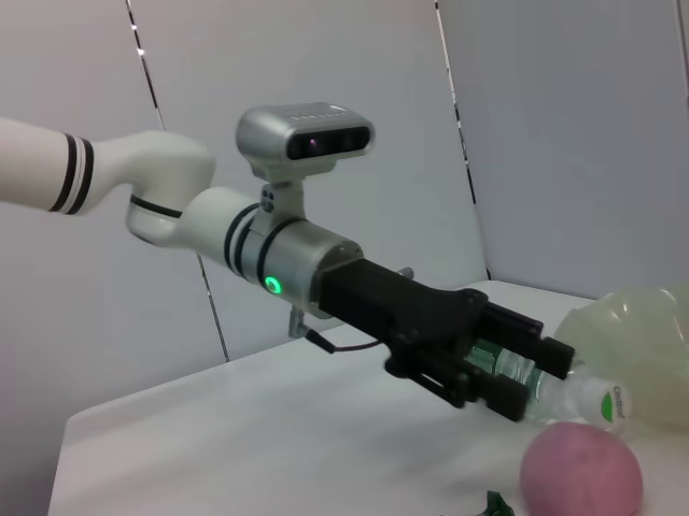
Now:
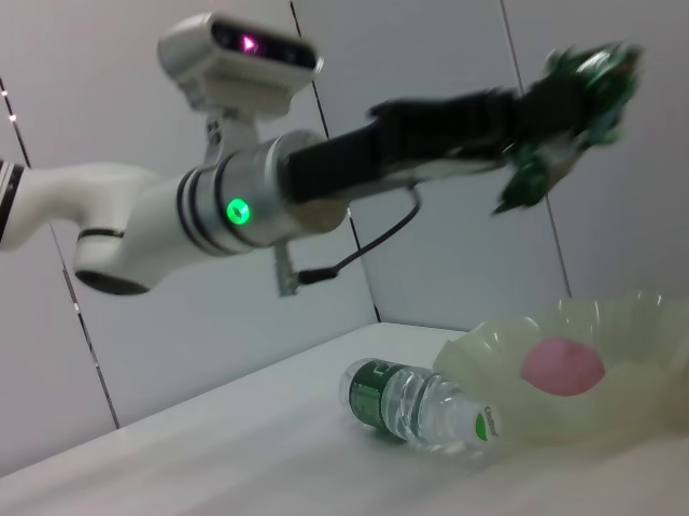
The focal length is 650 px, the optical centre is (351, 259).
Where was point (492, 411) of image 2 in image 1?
[621, 391]
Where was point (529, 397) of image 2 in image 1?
[665, 379]
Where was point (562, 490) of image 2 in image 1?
out of view
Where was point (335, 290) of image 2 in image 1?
[445, 243]
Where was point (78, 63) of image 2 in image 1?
out of view
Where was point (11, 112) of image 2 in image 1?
[139, 45]
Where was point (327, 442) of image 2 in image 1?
[433, 400]
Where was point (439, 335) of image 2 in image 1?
[561, 301]
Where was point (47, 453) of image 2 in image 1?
[162, 377]
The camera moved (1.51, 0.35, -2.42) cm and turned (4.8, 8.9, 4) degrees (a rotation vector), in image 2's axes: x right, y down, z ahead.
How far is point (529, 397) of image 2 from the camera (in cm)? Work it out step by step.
Same point in image 1: (665, 379)
Lens distortion: small
Corrected for the turn = (665, 379) rotated by (-4.8, -8.9, -4) degrees = (561, 409)
Shift in x = 561 - 529 = 32 px
Pixels from centre = 561 - 351 = 210 px
Depth = (focal length * move right - pixels from centre * move ahead) / shift = (650 * 1.51 - 210 * (-2.42)) / 32 = (981.5 - (-508.2)) / 32 = 1489.7 / 32 = 46.6 cm
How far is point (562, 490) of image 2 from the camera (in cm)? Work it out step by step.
Same point in image 1: out of view, so can't triangulate
Depth ≈ 41.8 cm
